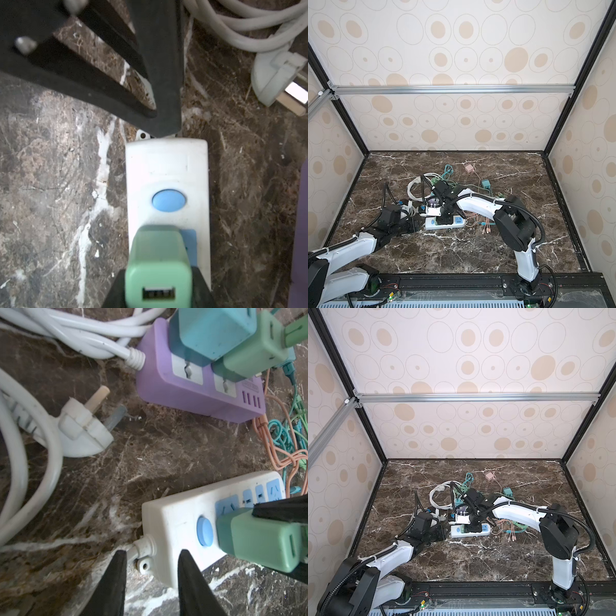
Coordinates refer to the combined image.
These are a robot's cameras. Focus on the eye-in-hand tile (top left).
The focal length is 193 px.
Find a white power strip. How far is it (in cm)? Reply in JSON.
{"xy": [167, 164], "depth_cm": 11.5}
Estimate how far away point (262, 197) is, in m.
0.147
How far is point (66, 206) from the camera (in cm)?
14.4
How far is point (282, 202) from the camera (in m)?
0.147
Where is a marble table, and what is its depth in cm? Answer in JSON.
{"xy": [3, 177], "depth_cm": 14.3}
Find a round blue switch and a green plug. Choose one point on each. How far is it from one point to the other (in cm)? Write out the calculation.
Round blue switch: at (168, 200), depth ≈ 11.4 cm
Green plug: at (158, 251), depth ≈ 8.1 cm
Gap across the image ≈ 1.6 cm
Depth gap = 11.4 - 8.1 = 3.3 cm
Total distance = sqrt(gap across the image^2 + depth gap^2) = sqrt(1.6^2 + 3.3^2) = 3.7 cm
